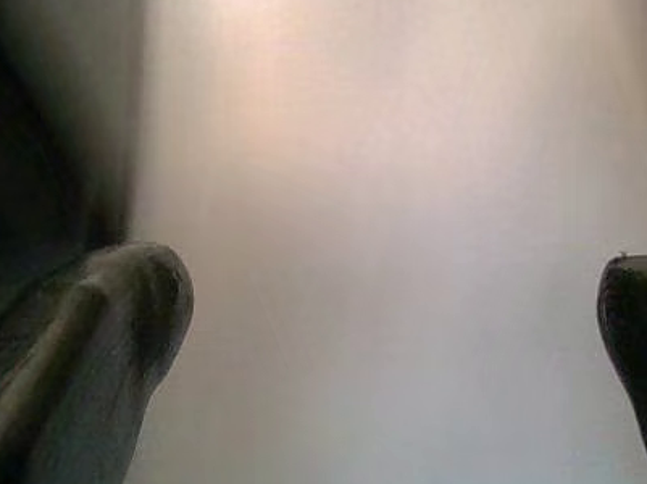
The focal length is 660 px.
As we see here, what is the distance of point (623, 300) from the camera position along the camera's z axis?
0.312 ft

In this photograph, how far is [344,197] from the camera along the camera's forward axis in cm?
80.5

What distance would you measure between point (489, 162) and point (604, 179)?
144 millimetres

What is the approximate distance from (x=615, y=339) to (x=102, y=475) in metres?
0.075

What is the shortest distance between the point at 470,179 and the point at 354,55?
9.16 inches

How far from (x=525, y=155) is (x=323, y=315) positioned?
327 millimetres

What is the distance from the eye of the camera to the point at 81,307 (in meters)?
0.073

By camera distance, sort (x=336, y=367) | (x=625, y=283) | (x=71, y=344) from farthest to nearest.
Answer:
(x=336, y=367), (x=625, y=283), (x=71, y=344)

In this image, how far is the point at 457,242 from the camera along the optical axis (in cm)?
78.7

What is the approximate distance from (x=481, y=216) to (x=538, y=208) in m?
0.071

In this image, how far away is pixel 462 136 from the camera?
32.70 inches

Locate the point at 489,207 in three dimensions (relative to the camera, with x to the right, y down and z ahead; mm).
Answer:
(207, -42, 798)

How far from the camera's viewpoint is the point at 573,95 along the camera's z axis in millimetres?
848

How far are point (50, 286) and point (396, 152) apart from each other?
0.766m

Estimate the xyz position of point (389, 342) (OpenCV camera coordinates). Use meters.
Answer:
(0.079, 0.119, 0.766)

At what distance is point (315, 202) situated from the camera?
0.804 m

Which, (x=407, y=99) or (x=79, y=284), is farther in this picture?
(x=407, y=99)

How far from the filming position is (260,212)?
0.798 meters

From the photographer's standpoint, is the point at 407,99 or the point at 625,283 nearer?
the point at 625,283

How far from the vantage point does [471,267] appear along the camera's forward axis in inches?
30.60

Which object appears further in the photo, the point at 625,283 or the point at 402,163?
the point at 402,163

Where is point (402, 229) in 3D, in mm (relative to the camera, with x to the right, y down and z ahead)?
(98, -14, 794)

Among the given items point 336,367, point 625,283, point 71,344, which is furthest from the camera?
point 336,367
